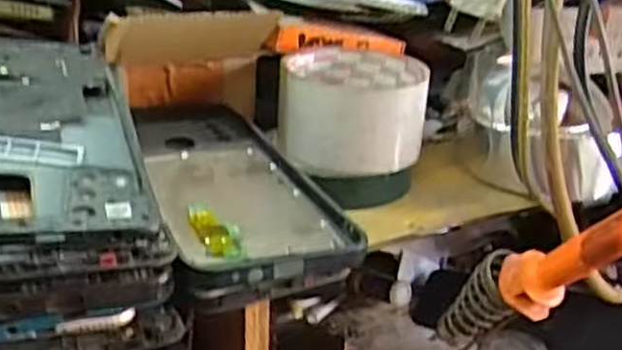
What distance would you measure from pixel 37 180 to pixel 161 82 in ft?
0.509

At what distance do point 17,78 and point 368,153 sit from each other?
0.178m

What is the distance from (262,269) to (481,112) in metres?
0.235

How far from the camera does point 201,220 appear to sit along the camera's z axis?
0.318 m

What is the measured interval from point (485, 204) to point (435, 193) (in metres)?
0.030

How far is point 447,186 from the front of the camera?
0.461 metres

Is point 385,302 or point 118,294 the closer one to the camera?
point 118,294

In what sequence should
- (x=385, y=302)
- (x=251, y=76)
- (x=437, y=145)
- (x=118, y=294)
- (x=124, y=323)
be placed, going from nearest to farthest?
(x=118, y=294) → (x=124, y=323) → (x=251, y=76) → (x=437, y=145) → (x=385, y=302)

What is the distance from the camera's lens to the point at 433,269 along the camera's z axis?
25.25 inches

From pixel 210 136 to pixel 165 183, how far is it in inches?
2.71

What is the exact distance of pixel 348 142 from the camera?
1.338 feet

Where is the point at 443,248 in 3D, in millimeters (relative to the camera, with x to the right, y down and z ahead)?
(115, 64, 663)

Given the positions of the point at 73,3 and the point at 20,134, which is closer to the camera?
the point at 20,134

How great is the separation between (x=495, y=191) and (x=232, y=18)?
0.185m

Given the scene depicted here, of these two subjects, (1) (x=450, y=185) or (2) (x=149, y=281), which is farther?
(1) (x=450, y=185)

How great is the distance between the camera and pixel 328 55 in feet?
1.532

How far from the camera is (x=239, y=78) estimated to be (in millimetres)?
448

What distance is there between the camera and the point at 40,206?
26.3cm

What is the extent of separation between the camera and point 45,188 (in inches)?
10.72

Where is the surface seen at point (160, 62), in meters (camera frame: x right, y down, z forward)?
(-0.081, -0.060, 0.418)

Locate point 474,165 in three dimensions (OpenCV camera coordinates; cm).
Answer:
(10.4, -0.6, 48.4)

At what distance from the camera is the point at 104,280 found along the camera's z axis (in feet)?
0.874

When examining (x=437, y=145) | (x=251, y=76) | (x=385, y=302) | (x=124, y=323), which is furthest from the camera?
(x=385, y=302)
